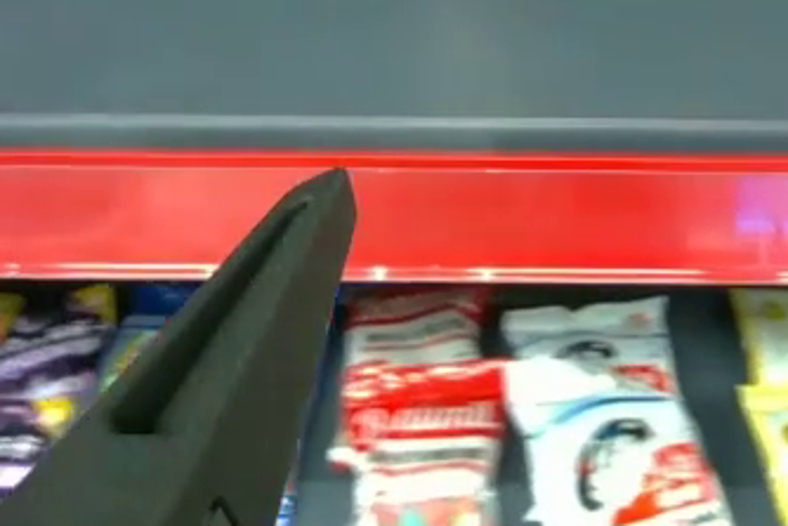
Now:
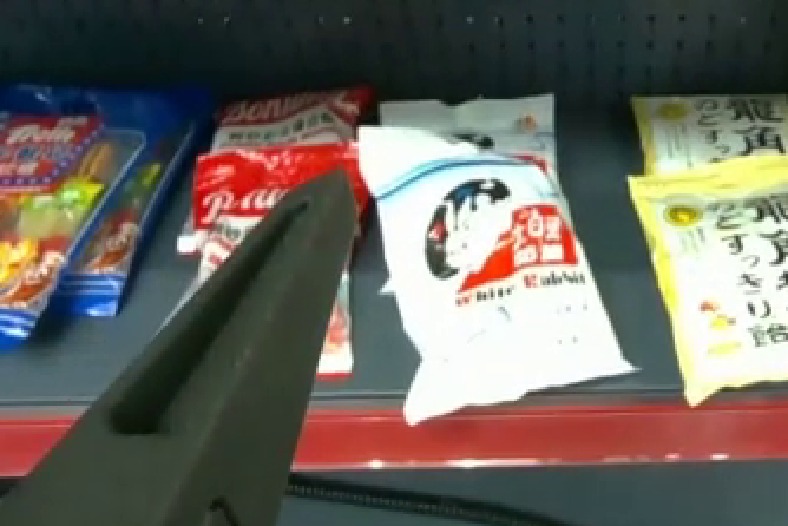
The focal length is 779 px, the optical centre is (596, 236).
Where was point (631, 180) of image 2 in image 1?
[742, 389]
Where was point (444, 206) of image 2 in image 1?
[589, 444]
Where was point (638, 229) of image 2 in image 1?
[752, 442]
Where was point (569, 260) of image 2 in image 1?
[708, 498]
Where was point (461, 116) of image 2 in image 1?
[581, 318]
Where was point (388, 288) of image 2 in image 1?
[534, 516]
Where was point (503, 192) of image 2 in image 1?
[646, 432]
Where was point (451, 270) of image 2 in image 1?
[597, 503]
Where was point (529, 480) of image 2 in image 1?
out of view
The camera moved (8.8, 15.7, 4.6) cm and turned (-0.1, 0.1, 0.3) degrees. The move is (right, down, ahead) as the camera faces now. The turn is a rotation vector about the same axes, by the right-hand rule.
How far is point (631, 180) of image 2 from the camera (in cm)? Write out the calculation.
In image 1: (742, 389)
Lens distortion: small
Without the rotation = (742, 389) rotated by (0.1, -0.1, -0.3) degrees = (741, 387)
Parallax in y = 387 - 180 = 207 px
Pixels from centre = 387 - 236 = 151 px
Depth = (focal length * move down - pixels from centre * move ahead) / parallax = (779 * 15.7 - 151 * 4.6) / 207 = (12230.3 - 694.6) / 207 = 11535.7 / 207 = 55.7 cm
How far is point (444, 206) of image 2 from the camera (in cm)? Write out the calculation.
In image 1: (589, 444)
Lens distortion: small
Without the rotation = (589, 444) rotated by (0.1, -0.1, -0.3) degrees = (589, 443)
Parallax in y = 443 - 206 = 237 px
Pixels from centre = 443 - 236 = 207 px
Depth = (focal length * move down - pixels from centre * move ahead) / parallax = (779 * 15.7 - 207 * 4.6) / 237 = (12230.3 - 952.2) / 237 = 11278.1 / 237 = 47.6 cm
